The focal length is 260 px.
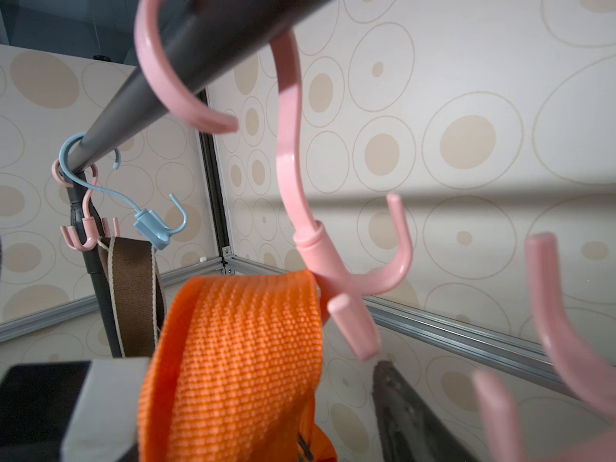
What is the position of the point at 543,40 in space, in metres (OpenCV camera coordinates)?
(0.225, -0.171, 0.259)

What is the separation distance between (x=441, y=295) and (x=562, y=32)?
293 mm

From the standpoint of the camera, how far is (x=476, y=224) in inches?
13.06

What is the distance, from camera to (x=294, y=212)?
0.09 meters

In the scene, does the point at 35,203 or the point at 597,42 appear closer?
the point at 597,42

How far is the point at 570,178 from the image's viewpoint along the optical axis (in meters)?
0.27

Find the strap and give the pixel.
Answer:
(238,340)

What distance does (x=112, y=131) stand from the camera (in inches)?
5.92

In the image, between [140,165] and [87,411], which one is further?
[140,165]

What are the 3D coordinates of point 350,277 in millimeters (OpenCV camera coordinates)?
(16, 16, 97)

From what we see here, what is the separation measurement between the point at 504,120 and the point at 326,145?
25.3 centimetres

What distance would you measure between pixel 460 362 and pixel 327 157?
364mm

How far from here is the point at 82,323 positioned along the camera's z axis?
1.926 feet

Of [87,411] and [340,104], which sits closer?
[87,411]

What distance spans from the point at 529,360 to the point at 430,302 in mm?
119

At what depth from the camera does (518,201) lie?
0.980 feet

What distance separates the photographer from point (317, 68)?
0.45m

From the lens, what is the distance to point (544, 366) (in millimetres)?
302
